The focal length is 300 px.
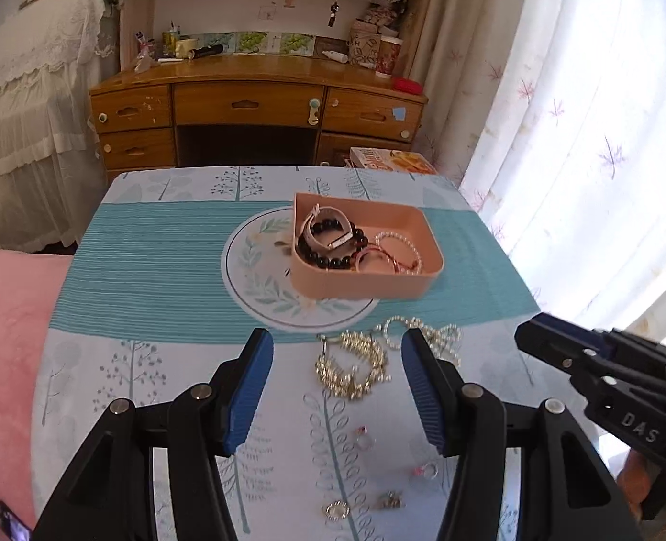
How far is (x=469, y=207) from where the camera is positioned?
0.506 m

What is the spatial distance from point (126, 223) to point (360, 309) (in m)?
0.344

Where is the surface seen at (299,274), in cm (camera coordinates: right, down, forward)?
(-3.5, 0.4, 30.2)

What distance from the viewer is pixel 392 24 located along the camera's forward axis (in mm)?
936

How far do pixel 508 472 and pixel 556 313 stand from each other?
363mm

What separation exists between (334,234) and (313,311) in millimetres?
125

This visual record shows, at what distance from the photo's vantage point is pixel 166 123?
766 mm

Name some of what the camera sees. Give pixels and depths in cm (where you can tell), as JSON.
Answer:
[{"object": "pink cushion", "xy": [6, 336]}, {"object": "book", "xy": [394, 161], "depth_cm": 78.2}, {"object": "wooden desk", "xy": [250, 106], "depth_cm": 78.9}, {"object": "black bead bracelet", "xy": [327, 262]}, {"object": "pearl bracelet", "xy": [401, 240]}, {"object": "leaf-patterned cloth", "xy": [155, 259], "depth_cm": 31.4}]

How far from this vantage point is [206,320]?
0.279 m

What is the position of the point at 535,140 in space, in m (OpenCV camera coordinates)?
(0.418, -0.261, 0.457)

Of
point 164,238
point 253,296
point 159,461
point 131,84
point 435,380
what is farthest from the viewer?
point 131,84

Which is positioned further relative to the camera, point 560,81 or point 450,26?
point 450,26

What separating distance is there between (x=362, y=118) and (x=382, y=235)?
64.2 cm

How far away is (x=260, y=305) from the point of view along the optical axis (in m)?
0.304

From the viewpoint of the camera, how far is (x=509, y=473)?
207 mm

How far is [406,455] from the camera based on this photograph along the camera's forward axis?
0.220 meters

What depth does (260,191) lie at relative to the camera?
433mm

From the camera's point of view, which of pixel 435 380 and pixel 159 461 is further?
pixel 159 461
